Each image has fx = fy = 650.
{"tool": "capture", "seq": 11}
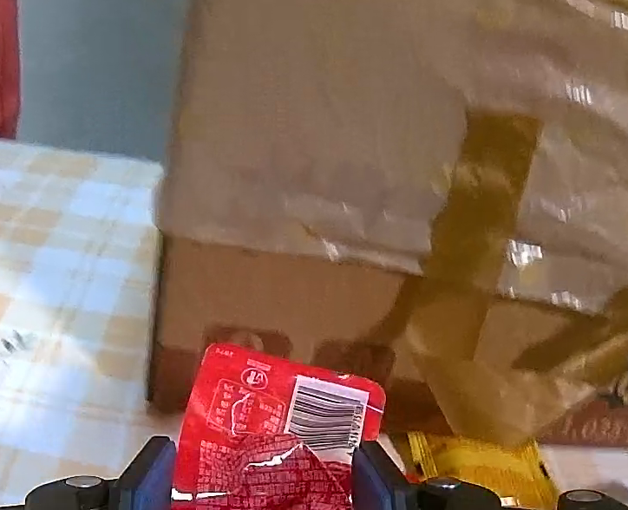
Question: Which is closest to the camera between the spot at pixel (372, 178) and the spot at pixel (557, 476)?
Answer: The spot at pixel (372, 178).

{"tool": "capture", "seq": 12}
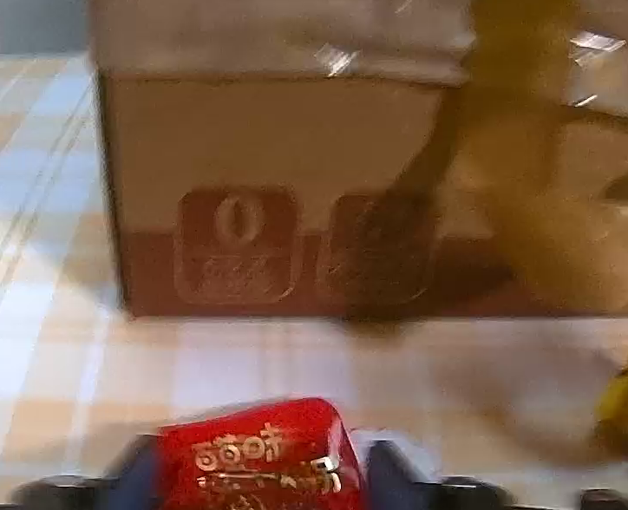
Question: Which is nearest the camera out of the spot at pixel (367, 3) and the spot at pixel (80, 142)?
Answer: The spot at pixel (367, 3).

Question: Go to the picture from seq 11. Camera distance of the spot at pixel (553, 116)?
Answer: 211 mm.

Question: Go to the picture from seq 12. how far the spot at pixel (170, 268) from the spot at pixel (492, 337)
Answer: 117 mm.

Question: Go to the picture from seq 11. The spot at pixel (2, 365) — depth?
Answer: 266 mm.

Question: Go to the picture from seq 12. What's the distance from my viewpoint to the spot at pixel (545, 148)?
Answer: 187 mm.

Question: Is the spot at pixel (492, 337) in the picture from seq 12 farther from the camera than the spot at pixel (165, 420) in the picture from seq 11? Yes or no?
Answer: No.

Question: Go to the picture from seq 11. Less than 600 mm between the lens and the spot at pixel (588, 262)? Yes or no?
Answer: Yes.

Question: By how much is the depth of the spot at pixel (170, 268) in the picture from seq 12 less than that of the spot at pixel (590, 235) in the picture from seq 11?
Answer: 31 mm.

